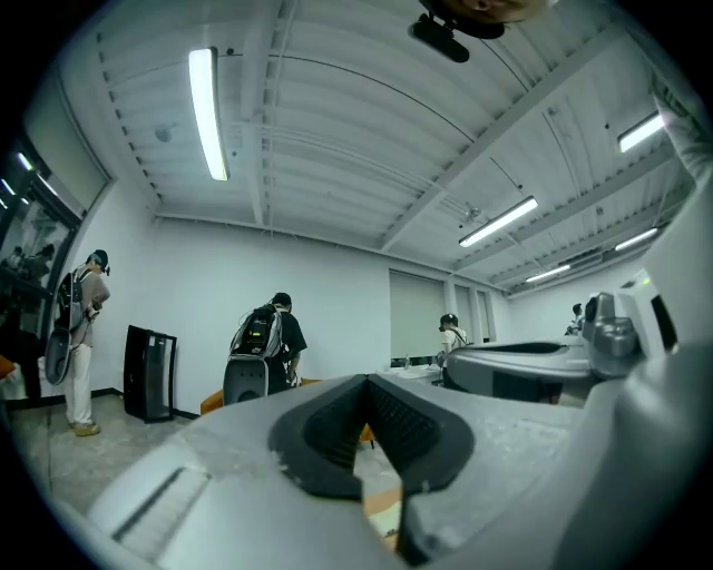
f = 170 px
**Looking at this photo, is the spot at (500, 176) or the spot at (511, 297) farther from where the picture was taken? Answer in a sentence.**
My answer is the spot at (511, 297).

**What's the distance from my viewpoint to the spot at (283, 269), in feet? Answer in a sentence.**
It's roughly 7.2 ft from the lens.

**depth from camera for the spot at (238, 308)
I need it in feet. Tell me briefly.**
About 6.0 ft.

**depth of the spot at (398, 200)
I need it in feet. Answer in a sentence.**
I'd say 6.4 ft.

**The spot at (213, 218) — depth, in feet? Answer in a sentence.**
I'd estimate 6.0 ft.

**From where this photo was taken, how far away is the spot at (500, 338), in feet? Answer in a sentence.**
I'd estimate 11.4 ft.

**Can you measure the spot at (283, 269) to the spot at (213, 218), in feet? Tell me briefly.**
Just about 4.3 ft.

